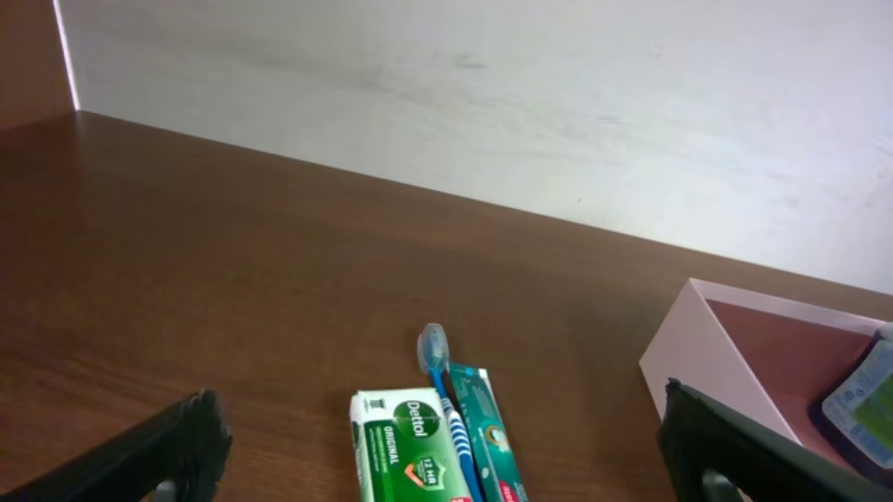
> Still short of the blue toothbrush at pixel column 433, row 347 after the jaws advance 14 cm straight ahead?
yes
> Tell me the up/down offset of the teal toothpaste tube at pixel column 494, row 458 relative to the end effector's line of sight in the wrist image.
down by 15 cm
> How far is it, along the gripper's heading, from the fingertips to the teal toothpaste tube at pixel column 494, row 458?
11 cm
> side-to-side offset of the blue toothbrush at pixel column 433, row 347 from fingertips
left by 1 cm
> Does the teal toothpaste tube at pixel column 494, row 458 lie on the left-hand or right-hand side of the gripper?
right
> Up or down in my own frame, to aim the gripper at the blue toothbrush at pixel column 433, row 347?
down
